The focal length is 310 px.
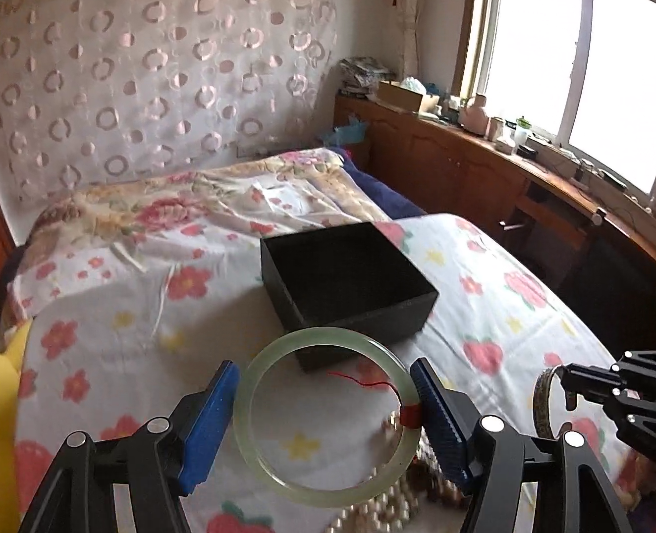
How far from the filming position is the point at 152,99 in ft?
4.611

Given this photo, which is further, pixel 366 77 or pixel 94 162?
pixel 366 77

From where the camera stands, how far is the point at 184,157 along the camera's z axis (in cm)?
175.8

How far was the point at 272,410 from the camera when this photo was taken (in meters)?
0.215

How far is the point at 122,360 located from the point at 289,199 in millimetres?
901

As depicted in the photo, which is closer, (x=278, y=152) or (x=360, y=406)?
(x=360, y=406)

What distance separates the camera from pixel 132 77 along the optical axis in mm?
1242

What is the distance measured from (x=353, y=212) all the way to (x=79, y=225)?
970 mm

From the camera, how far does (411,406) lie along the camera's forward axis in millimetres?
96

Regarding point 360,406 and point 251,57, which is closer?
point 360,406

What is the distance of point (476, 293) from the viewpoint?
1.155 ft

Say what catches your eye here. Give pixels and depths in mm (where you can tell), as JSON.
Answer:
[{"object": "pearl string", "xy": [366, 518]}, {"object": "bed", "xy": [187, 205], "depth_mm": 986}, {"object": "open black box", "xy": [351, 285], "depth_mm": 329}, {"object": "pale green jade bangle", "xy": [258, 461]}]

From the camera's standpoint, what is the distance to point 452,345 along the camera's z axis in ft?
0.931

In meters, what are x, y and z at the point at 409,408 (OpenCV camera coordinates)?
(0.029, 0.050, 0.096)

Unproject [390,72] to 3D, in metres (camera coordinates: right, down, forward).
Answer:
(0.451, -1.421, 1.867)

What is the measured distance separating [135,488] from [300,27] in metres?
2.223

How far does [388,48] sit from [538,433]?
8.057 feet

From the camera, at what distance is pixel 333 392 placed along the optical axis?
0.769 feet
